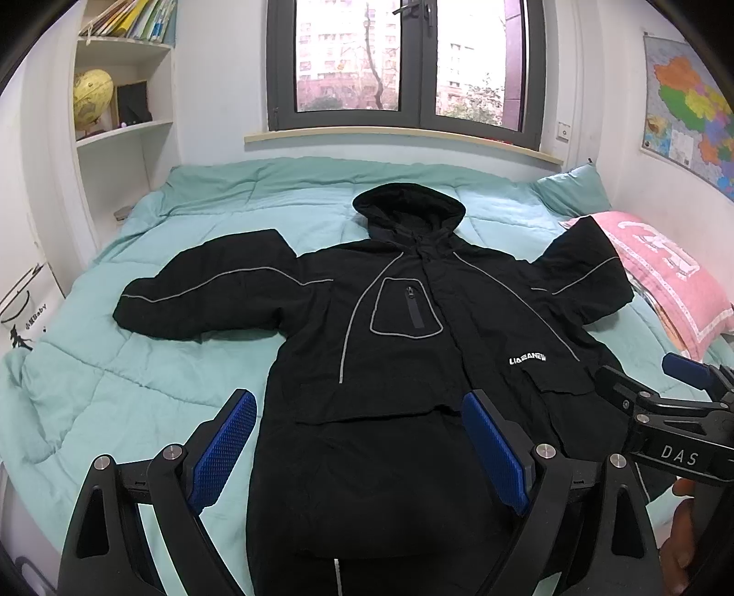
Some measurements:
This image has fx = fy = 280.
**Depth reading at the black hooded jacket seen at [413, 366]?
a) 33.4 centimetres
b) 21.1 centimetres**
a

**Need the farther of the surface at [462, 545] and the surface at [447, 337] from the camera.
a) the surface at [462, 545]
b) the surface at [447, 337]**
b

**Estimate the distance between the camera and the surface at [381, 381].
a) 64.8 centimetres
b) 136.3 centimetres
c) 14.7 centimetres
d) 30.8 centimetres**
d

